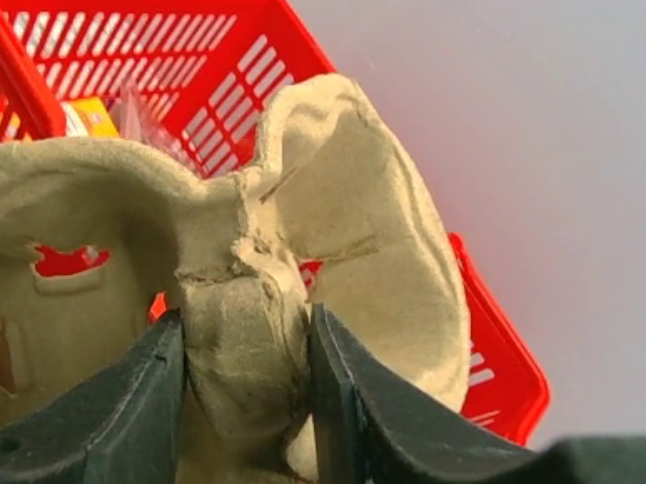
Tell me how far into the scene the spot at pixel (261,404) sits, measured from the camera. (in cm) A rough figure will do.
13 cm
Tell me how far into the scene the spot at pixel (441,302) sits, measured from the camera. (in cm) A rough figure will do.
19 cm
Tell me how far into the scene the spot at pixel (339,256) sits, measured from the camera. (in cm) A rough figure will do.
18 cm
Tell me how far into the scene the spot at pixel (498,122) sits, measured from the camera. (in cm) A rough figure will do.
61 cm
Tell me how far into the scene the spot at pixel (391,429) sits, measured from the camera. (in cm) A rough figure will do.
8 cm
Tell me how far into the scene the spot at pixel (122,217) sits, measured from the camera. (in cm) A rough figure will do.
15 cm
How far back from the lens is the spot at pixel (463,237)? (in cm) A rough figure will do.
64 cm
